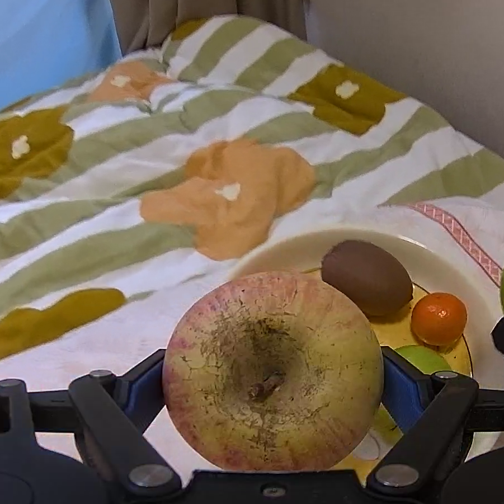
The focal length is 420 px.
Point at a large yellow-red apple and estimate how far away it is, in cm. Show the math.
Pixel: (273, 366)
Opposite edges: (163, 370), (382, 370)
Size in pixels = 382 − 163 = 219 px
Physical size ≈ 6.7 cm
Depth = focal length × physical size ÷ size in pixels = 420 × 6.7 ÷ 219 = 12.8 cm
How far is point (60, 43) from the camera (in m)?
1.08
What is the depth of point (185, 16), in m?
0.98
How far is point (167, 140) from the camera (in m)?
0.71
